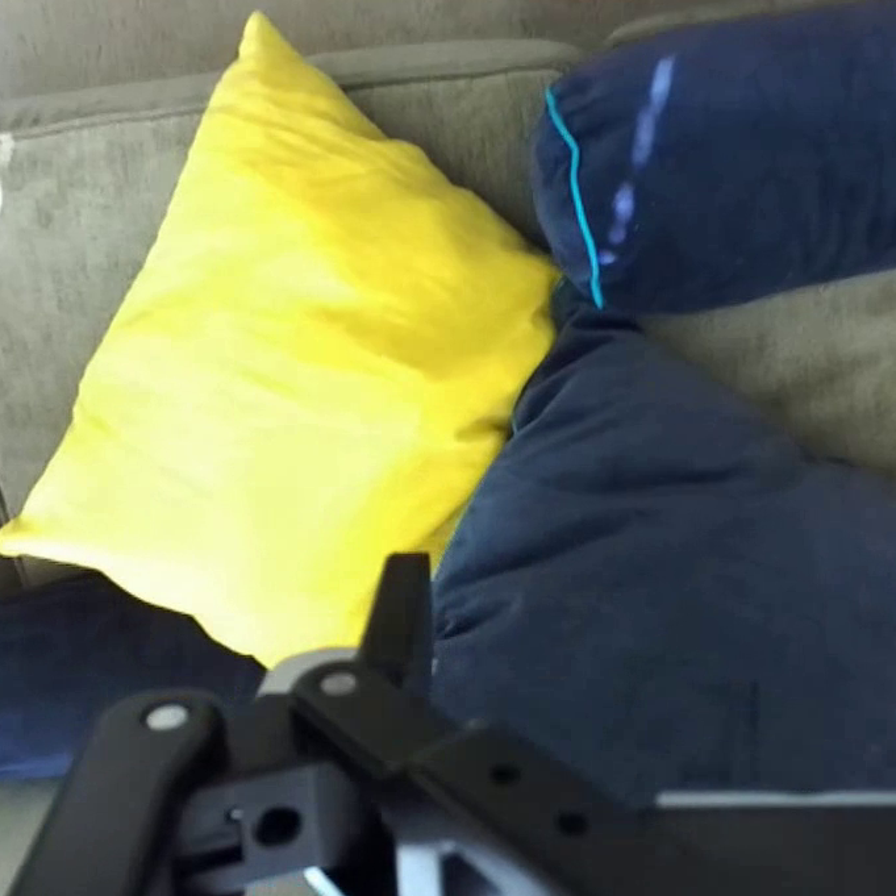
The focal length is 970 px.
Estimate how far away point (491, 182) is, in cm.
71.1
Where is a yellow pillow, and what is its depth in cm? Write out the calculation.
Location: (324, 348)
Opposite edges: (189, 612), (416, 149)
Apparent size = √((416 - 189)² + (612 - 149)²) = 516 px
Real size ≈ 36.0 cm
Distance = focal length × real size / apparent size = 970 × 36.0 / 516 = 67.7 cm
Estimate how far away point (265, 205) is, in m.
0.628
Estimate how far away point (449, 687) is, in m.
0.541
